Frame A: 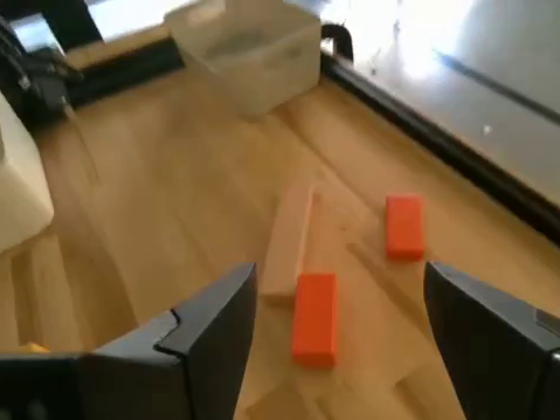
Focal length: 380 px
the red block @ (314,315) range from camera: 27 cm.
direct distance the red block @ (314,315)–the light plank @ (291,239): 8 cm.
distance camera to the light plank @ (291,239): 33 cm.
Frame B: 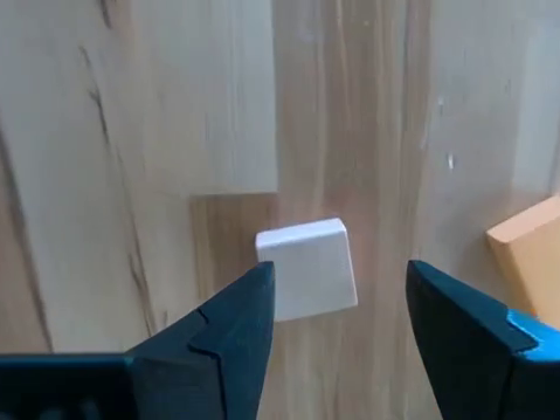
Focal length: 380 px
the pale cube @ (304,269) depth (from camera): 13 cm.
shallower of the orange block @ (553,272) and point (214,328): Point (214,328).
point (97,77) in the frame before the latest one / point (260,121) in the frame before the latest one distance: 27 cm.
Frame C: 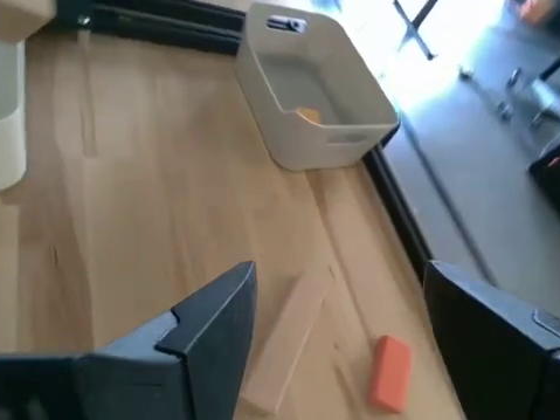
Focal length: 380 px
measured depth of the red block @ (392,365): 33 cm.
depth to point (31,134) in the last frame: 34 cm.
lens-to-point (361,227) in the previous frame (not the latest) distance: 14 cm.
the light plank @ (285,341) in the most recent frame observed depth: 31 cm.
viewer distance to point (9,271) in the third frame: 28 cm.
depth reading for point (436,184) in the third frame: 205 cm.
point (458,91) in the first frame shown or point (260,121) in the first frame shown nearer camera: Point (260,121) in the first frame shown.
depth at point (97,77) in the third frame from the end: 57 cm.
